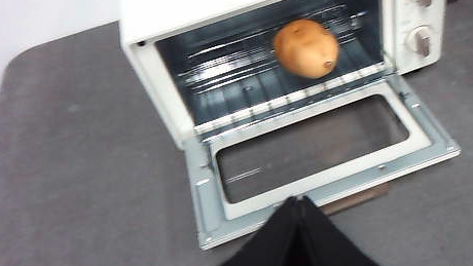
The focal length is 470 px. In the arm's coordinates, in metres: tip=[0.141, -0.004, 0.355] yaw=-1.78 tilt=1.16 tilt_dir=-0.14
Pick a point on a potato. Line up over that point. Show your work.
Potato: at (306, 48)
Where the gripper would land: below the picture
Error right in the picture: about -0.026 m
Error up in the picture: about 0.371 m
Picture right, in the arm's axes = (cos(yaw), sin(yaw)) = (cos(-1.78), sin(-1.78)) = (-0.208, -0.978)
Picture up, in the arm's axes = (-sin(yaw), cos(yaw)) = (0.978, -0.208)
Move = error right * picture right + error up * picture up = -0.026 * (-0.208, -0.978) + 0.371 * (0.978, -0.208) = (0.368, -0.052) m
Goal = tip + move = (0.141, -0.004) + (0.368, -0.052) = (0.509, -0.056) m
Distance to move = sqrt(0.368^2 + (-0.052)^2) = 0.372 m
Already lined up (within 0.02 m)? 0.372 >= 0.02, so no
